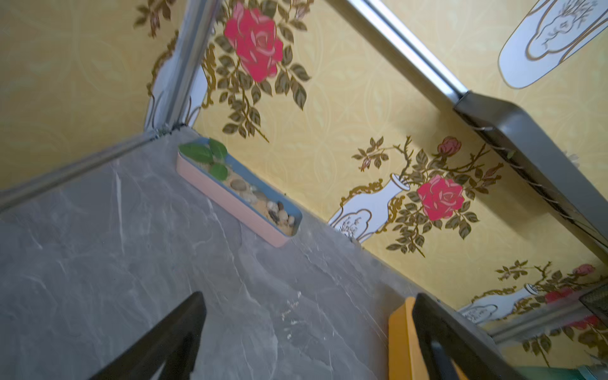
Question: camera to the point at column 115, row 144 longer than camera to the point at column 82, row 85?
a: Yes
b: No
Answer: a

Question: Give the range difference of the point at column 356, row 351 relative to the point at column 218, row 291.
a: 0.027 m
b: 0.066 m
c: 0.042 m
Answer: b

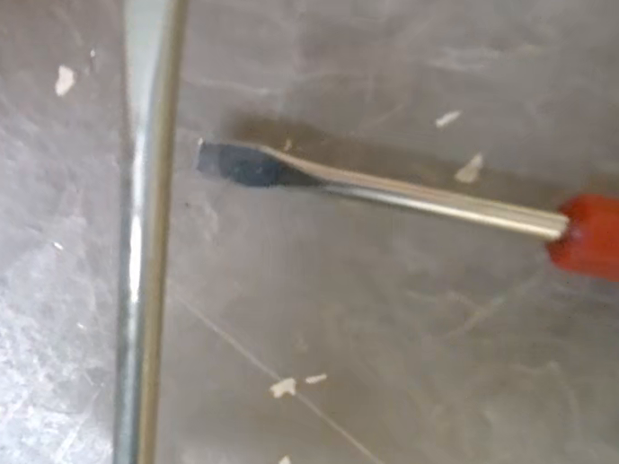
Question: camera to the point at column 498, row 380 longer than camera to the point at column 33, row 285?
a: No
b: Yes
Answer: b

